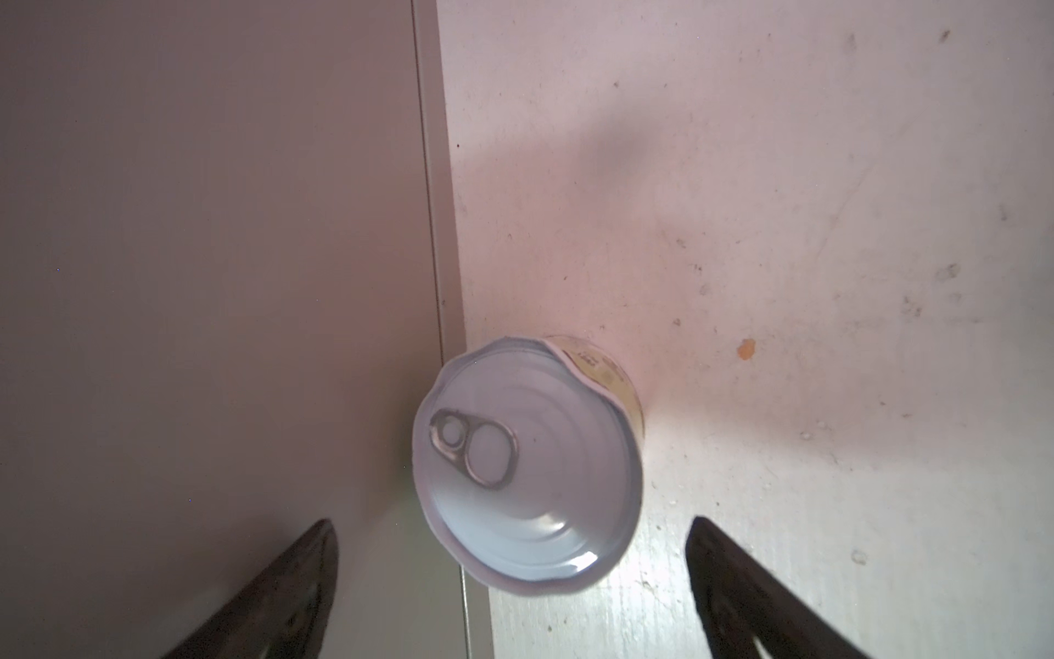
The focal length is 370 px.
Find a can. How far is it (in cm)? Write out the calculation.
Position in the image: (528, 422)
Opposite edges: (413, 465), (641, 465)
Span in pixels = 641 − 413 = 228 px
Actual span ≈ 7.5 cm
Depth = focal length × actual span / span in pixels = 370 × 7.5 / 228 = 12.2 cm
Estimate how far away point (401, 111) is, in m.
0.163
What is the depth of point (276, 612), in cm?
6.9
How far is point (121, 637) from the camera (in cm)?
6.6
